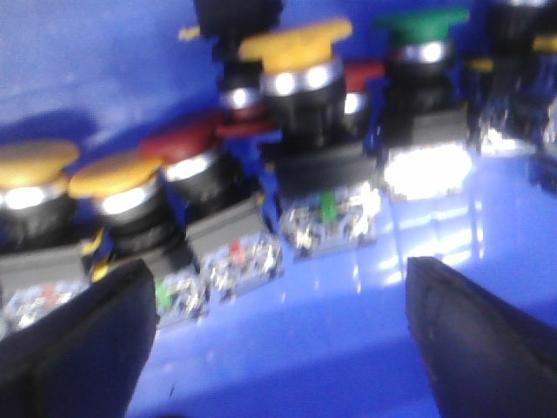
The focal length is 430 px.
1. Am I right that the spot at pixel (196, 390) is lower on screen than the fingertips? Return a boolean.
True
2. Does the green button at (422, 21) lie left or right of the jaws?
right
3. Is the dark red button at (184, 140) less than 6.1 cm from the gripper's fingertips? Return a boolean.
False
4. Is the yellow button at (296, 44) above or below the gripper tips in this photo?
Above
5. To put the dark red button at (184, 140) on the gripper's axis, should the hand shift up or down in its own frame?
up
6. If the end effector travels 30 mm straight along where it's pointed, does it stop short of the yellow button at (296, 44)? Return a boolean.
True
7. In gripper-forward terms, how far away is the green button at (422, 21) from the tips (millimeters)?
74
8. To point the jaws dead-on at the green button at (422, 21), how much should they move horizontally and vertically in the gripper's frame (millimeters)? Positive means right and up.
55, 75
